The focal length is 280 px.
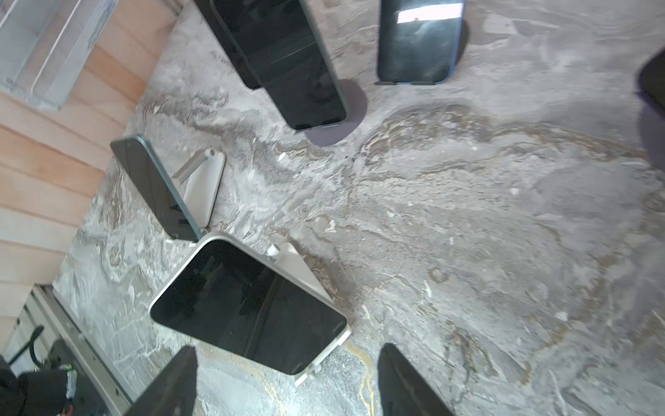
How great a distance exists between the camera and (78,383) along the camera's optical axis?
0.363 m

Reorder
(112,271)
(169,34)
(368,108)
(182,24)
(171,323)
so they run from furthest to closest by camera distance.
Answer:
1. (169,34)
2. (182,24)
3. (112,271)
4. (368,108)
5. (171,323)

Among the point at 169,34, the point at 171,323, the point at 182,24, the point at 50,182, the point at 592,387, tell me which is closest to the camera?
the point at 171,323

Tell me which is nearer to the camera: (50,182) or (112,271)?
(112,271)

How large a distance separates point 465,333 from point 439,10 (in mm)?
247

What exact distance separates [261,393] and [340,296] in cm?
11.9

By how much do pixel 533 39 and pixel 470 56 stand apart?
0.156ft

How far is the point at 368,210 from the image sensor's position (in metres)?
0.289

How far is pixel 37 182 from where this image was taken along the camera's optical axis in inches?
20.02

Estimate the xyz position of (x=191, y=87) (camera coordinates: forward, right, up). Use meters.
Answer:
(0.508, -0.277, 0.222)

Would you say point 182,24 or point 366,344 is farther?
point 182,24

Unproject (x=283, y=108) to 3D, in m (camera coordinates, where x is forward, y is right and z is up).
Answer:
(0.287, -0.053, 0.098)

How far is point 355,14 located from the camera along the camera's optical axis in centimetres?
38.4

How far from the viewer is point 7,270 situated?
493mm

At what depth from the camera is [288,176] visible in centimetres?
34.4

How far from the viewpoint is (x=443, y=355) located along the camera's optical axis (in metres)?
0.230

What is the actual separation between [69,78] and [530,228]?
0.709 meters

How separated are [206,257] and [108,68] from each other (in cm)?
71.5

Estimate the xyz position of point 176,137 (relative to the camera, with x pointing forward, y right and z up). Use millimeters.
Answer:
(475, -289, 121)

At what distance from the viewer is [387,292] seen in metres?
0.259

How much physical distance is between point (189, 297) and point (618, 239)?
28.0 centimetres

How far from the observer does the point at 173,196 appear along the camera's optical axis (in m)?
0.312

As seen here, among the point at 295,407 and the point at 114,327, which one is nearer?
the point at 295,407
